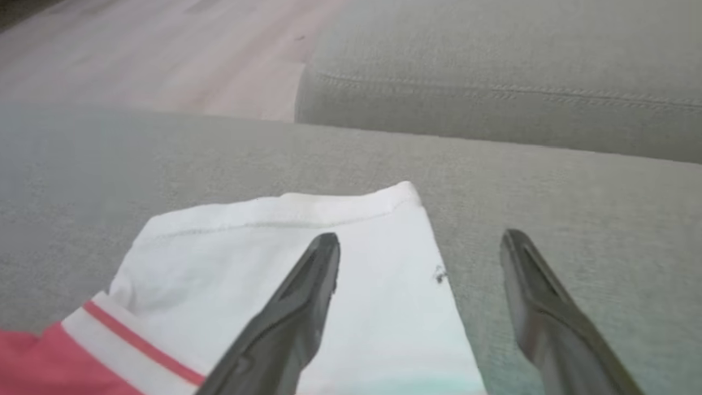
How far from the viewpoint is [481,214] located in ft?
0.608

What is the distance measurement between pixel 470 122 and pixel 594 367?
1.038 ft

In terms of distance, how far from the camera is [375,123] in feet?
1.286

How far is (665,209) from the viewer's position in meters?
0.170

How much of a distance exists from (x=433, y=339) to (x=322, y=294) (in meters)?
0.065

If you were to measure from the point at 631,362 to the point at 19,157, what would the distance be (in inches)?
14.55

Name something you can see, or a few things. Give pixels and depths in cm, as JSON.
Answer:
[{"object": "white sleeve", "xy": [283, 244], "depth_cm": 18.5}, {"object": "garment", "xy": [387, 375], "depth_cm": 13.2}]

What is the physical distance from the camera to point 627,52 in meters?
0.313

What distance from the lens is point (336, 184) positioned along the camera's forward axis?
219mm

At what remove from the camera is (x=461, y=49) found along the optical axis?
365 millimetres

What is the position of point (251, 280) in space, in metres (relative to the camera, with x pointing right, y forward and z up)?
(-0.041, 0.174, -0.035)

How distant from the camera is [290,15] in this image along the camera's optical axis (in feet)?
4.638

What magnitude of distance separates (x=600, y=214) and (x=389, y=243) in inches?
3.99

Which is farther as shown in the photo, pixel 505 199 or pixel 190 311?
pixel 505 199

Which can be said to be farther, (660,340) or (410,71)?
(410,71)

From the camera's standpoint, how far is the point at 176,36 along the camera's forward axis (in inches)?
56.28

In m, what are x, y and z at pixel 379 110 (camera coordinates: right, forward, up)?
(0.028, 0.387, 0.082)

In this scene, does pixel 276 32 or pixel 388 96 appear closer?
pixel 388 96
